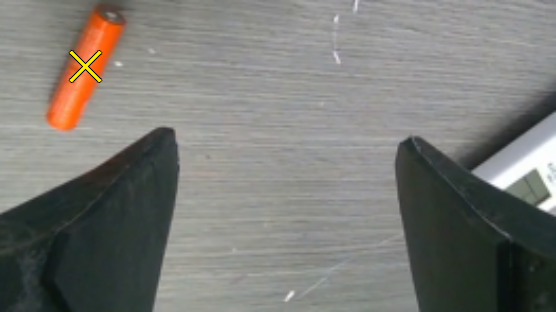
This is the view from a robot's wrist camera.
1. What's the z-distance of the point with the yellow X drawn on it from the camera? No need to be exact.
17 cm.
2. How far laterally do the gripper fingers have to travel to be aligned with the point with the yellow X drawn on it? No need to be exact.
That's 6 cm left.
